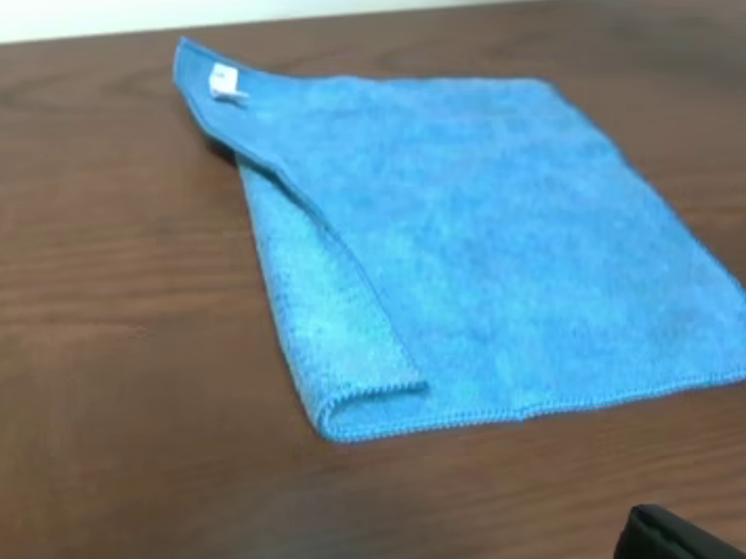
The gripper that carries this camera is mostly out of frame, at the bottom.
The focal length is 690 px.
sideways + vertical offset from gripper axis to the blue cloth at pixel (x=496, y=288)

Move 103 mm to the right and 77 mm down.

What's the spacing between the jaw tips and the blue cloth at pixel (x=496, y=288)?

Something like 276 mm.

